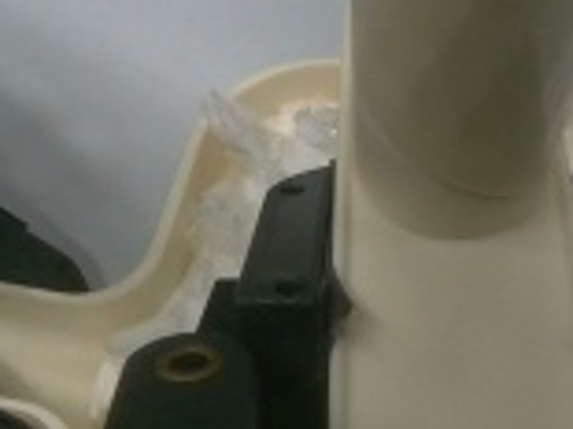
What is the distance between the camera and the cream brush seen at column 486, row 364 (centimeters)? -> 7.7
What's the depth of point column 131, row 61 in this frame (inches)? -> 9.1
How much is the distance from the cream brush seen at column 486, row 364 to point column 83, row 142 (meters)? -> 0.162
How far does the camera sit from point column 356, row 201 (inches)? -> 3.6
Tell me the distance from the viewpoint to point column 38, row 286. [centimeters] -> 17.4
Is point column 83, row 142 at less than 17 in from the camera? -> Yes.
